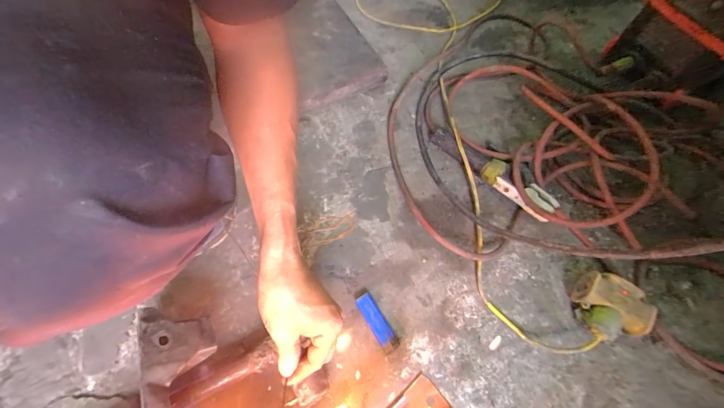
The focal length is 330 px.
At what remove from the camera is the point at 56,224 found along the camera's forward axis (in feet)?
0.36

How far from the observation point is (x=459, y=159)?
1.816ft

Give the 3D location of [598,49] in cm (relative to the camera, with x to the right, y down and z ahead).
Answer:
(52.5, -34.2, 72.4)

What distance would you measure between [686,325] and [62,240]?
27.35 inches

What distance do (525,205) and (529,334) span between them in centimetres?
19.0

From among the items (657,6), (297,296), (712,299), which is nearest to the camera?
(297,296)

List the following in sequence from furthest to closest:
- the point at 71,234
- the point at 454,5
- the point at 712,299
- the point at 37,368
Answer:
1. the point at 454,5
2. the point at 712,299
3. the point at 37,368
4. the point at 71,234

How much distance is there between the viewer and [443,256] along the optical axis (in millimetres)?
493

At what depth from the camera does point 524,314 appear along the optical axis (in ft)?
1.53

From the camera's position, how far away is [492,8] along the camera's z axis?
30.04 inches

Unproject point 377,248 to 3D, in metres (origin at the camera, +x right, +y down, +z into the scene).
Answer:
(0.023, 0.067, 0.494)

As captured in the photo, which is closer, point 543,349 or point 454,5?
point 543,349

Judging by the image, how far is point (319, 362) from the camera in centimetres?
33.6

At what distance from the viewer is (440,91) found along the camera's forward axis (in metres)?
0.63

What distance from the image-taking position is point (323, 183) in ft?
1.76

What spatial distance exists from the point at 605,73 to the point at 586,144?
0.785 feet

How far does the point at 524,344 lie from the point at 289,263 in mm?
347

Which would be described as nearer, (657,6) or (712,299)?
(712,299)

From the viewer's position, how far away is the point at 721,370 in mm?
453

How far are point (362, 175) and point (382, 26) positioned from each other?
0.37m

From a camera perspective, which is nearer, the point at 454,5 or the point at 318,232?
the point at 318,232

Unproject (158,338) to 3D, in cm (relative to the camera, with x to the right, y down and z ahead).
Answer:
(-21.1, 13.9, 33.9)

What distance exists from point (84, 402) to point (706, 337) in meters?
0.83
